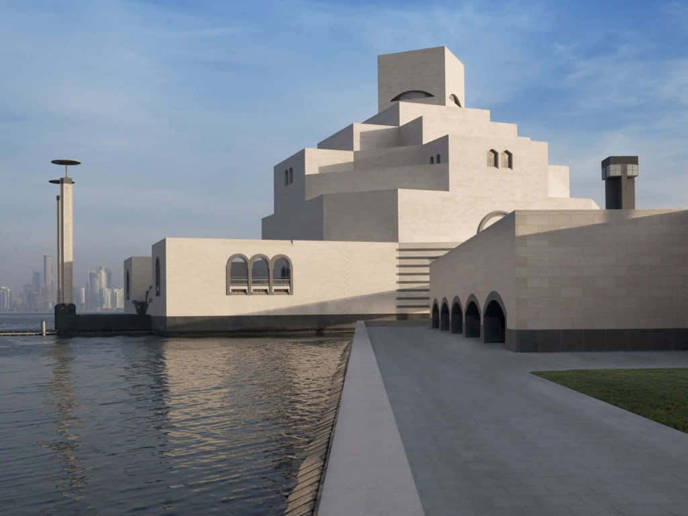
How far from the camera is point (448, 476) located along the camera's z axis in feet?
20.5

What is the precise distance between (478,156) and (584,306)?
106 ft

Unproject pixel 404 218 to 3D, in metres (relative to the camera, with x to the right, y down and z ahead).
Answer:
(4.38, -2.87, 48.30)

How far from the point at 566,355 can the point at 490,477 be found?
1291 cm

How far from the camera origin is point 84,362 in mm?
26480

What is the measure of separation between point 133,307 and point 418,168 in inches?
1056

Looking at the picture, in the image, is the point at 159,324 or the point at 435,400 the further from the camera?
the point at 159,324

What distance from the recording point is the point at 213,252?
45081 mm

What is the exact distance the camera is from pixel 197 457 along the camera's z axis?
9.87 metres

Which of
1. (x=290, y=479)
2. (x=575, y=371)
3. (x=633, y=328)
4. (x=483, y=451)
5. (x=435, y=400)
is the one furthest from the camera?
(x=633, y=328)

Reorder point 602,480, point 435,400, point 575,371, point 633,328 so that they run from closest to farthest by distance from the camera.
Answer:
point 602,480, point 435,400, point 575,371, point 633,328

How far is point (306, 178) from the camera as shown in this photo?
54516 millimetres

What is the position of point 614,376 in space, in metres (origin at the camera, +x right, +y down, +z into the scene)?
(5.32, 2.33, 13.06)

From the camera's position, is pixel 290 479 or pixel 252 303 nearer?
pixel 290 479

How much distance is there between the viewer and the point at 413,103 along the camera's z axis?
55622 mm

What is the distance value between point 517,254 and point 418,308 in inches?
1121

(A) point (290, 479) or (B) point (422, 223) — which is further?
(B) point (422, 223)

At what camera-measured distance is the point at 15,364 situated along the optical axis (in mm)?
26481

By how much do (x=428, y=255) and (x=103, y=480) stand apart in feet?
132

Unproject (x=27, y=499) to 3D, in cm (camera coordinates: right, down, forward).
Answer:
(-392, 299, 818)

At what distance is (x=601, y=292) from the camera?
64.1 feet

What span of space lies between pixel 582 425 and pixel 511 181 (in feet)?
146

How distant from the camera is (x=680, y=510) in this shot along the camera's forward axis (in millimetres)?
5252
